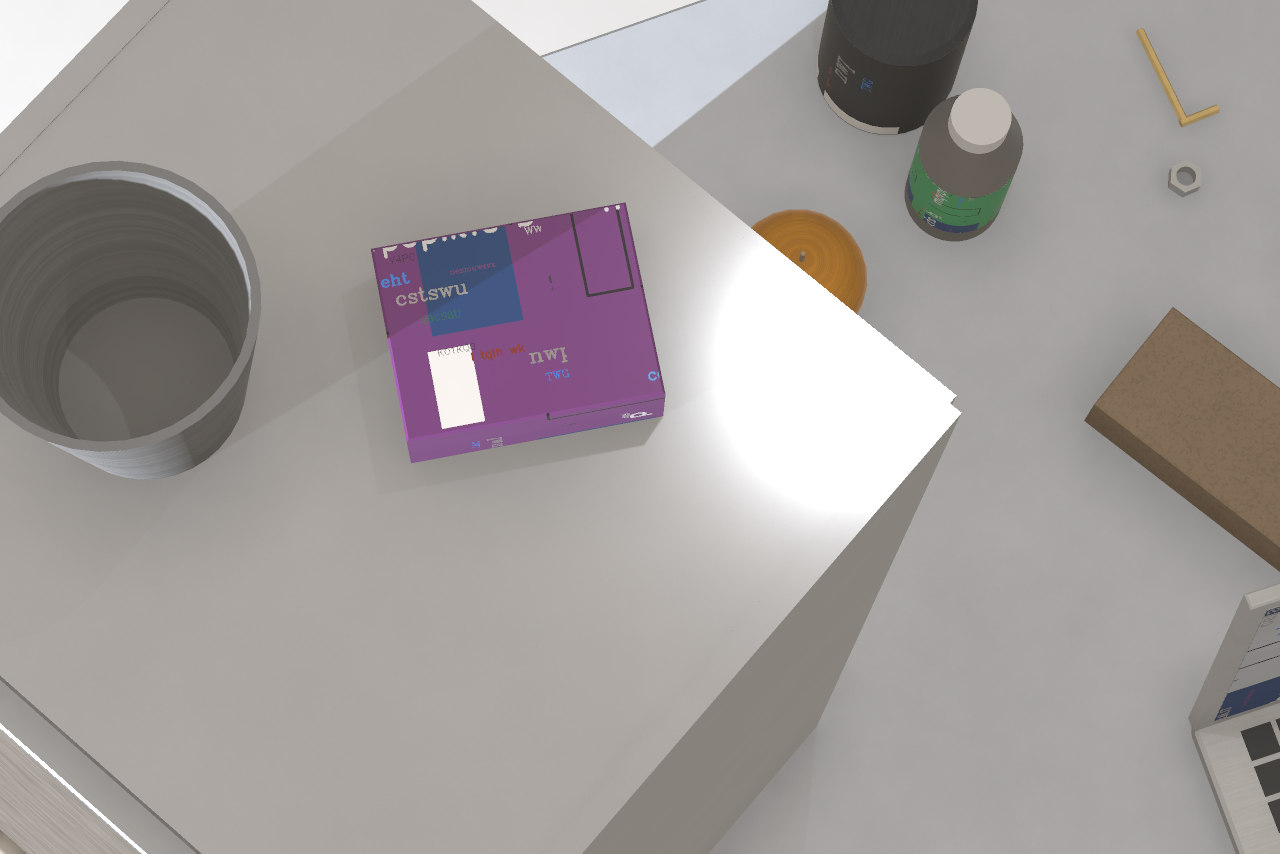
Q: Ranking the cup at pixel (125, 317) and the nut at pixel (1189, 170) by distance from the camera, which comes out farther? Answer in a sentence.
A: Of the cup at pixel (125, 317) and the nut at pixel (1189, 170), the one with the larger depth is the nut.
Q: In terms of depth, which comes first from the camera: the spot at (298, 723) or the spot at (825, 35)? Answer in a sentence.
A: In this photo, of the spot at (298, 723) and the spot at (825, 35), the one closer to the camera is the spot at (298, 723).
Q: What depth would a depth sensor at the camera report for the can at pixel (891, 59)? Use m. Answer in a sentence.
A: The estimated depth of the can at pixel (891, 59) from the camera is 1.59 meters.
Q: Distance of the cup at pixel (125, 317) relative to the nut at pixel (1189, 170)? Use m. Answer in a sentence.
A: The Euclidean distance from the nut at pixel (1189, 170) to the cup at pixel (125, 317) measures 0.82 meters.
